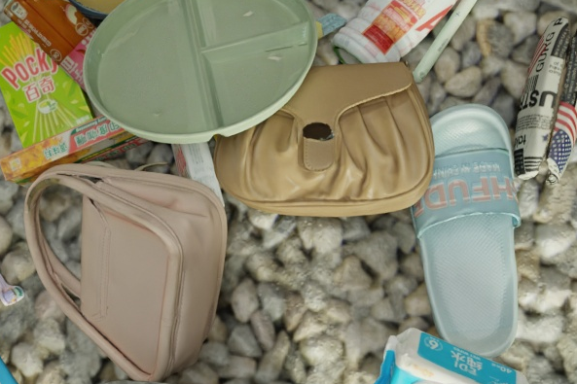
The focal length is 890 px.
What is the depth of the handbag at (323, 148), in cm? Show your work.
Opposite edges: (214, 146), (433, 146)
Actual span parallel to the image plane ≈ 20.8 cm
Apparent span = 433 − 214 = 219 px
Depth = focal length × actual span / apparent span = 890 × 20.8 / 219 = 84.5 cm
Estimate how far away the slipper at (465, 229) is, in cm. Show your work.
Opposite edges: (465, 104), (465, 350)
Actual span parallel to the image plane ≈ 23.5 cm
Apparent span = 350 − 104 = 246 px
Depth = focal length × actual span / apparent span = 890 × 23.5 / 246 = 85.0 cm
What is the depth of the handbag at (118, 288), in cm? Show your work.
Opposite edges: (130, 169), (131, 379)
Actual span parallel to the image plane ≈ 20.7 cm
Apparent span = √((131 − 130)² + (379 − 169)²) = 210 px
Depth = focal length × actual span / apparent span = 890 × 20.7 / 210 = 87.7 cm
